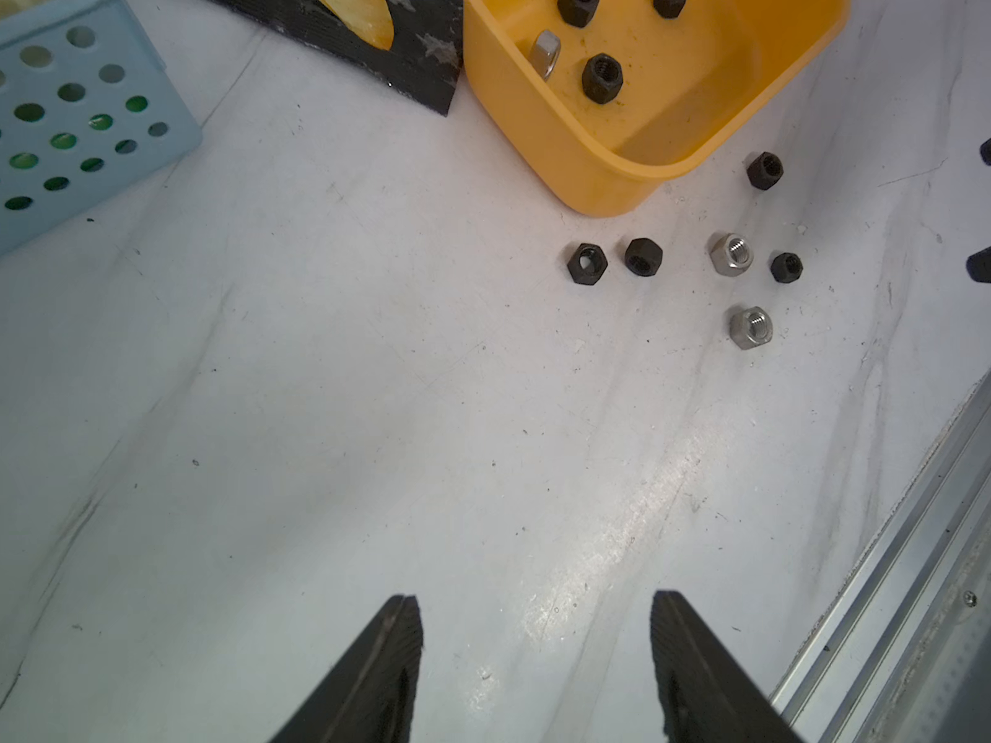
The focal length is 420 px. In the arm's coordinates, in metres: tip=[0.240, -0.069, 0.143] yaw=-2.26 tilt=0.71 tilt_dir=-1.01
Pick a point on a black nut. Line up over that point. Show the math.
Black nut: pixel (601, 70)
Going straight down, the gripper lands at: (455, 524)
Offset right in the picture ≈ 0.086 m
Offset up in the picture ≈ 0.267 m
Picture right, in the arm's axes = (cos(yaw), sin(yaw)) = (cos(-2.26), sin(-2.26)) = (-0.636, -0.772)
Picture up, in the arm's axes = (-sin(yaw), cos(yaw)) = (0.772, -0.636)
Move = offset right · picture right + offset up · picture up = 0.086 · (-0.636, -0.772) + 0.267 · (0.772, -0.636) = (0.151, -0.236) m
Target = tip + move = (0.240, -0.069) + (0.151, -0.236) = (0.391, -0.305) m
Length of the move = √(0.151² + (-0.236)²) = 0.280 m
Lined up before moving (within 0.02 m)? 0.280 ≥ 0.02, so no
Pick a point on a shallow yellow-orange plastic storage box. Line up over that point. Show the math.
Shallow yellow-orange plastic storage box: pixel (708, 63)
Going straight down, the gripper lands at: (455, 524)
Offset right in the picture ≈ 0.175 m
Offset up in the picture ≈ 0.299 m
Picture right, in the arm's axes = (cos(yaw), sin(yaw)) = (cos(-2.26), sin(-2.26)) = (-0.636, -0.772)
Picture up, in the arm's axes = (-sin(yaw), cos(yaw)) = (0.772, -0.636)
Move = offset right · picture right + offset up · picture up = 0.175 · (-0.636, -0.772) + 0.299 · (0.772, -0.636) = (0.120, -0.325) m
Target = tip + move = (0.240, -0.069) + (0.120, -0.325) = (0.360, -0.394) m
Length of the move = √(0.120² + (-0.325)²) = 0.346 m
Lined up before moving (within 0.02 m)? 0.346 ≥ 0.02, so no
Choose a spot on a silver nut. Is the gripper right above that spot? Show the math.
Silver nut: pixel (749, 329)
Going straight down, the gripper lands at: (455, 524)
Offset right in the picture ≈ 0.187 m
Offset up in the picture ≈ 0.110 m
Picture right, in the arm's axes = (cos(yaw), sin(yaw)) = (cos(-2.26), sin(-2.26)) = (-0.636, -0.772)
Picture up, in the arm's axes = (-sin(yaw), cos(yaw)) = (0.772, -0.636)
Move = offset right · picture right + offset up · picture up = 0.187 · (-0.636, -0.772) + 0.110 · (0.772, -0.636) = (-0.034, -0.214) m
Target = tip + move = (0.240, -0.069) + (-0.034, -0.214) = (0.206, -0.283) m
Length of the move = √((-0.034)² + (-0.214)²) = 0.217 m
Lined up (within 0.02 m)? 0.217 ≥ 0.02, so no
